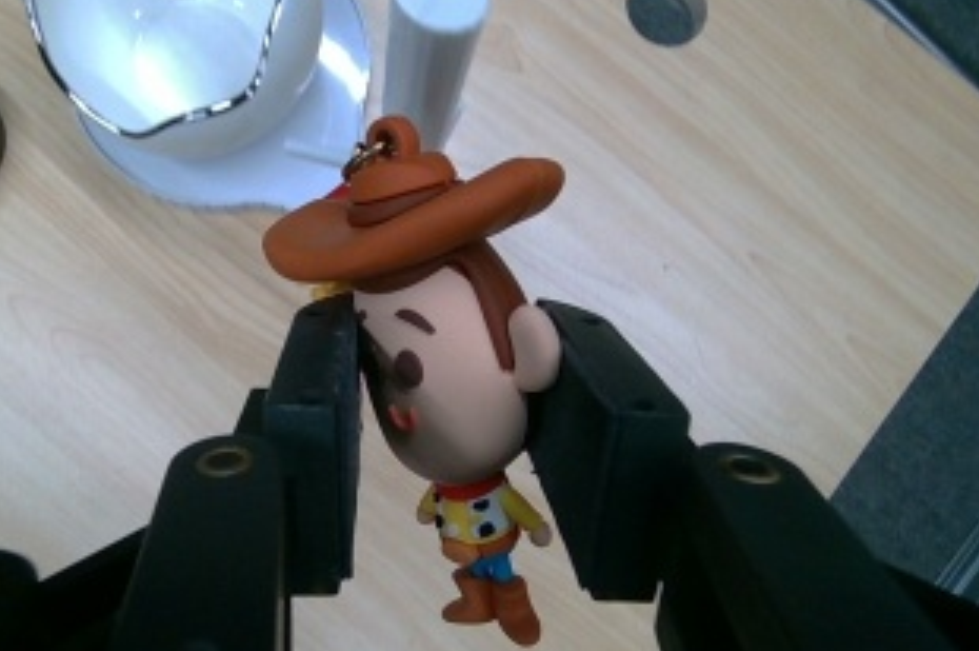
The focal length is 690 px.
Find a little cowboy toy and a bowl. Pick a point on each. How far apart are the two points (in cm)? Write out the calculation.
Little cowboy toy: pixel (459, 342), depth ≈ 9.7 cm
Bowl: pixel (175, 33), depth ≈ 37.7 cm
Gap across the image ≈ 21.0 cm
Depth gap = 37.7 - 9.7 = 28.0 cm
Total distance = √(gap across the image² + depth gap²) = √(21.0² + 28.0²) = 35.0 cm
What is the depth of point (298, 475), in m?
0.078
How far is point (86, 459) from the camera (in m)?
0.372
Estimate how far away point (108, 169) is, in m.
0.385
